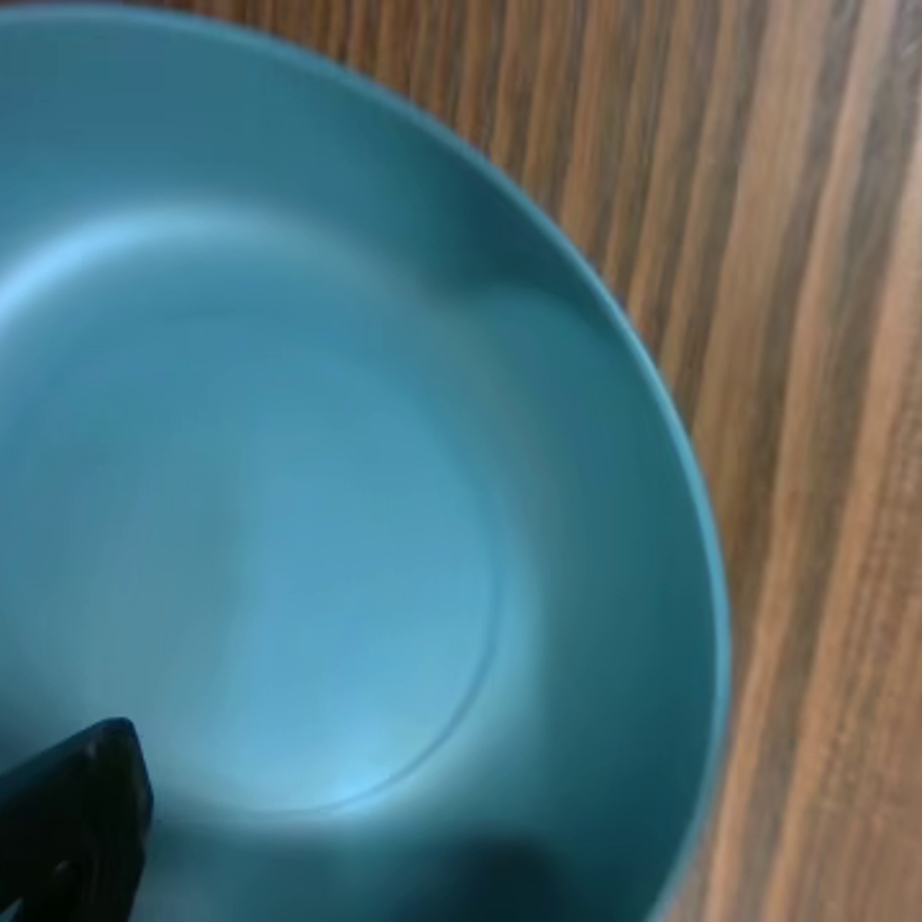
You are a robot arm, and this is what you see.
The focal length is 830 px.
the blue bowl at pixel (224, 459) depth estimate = 177 millimetres.
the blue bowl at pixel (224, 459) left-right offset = Left by 74 millimetres.
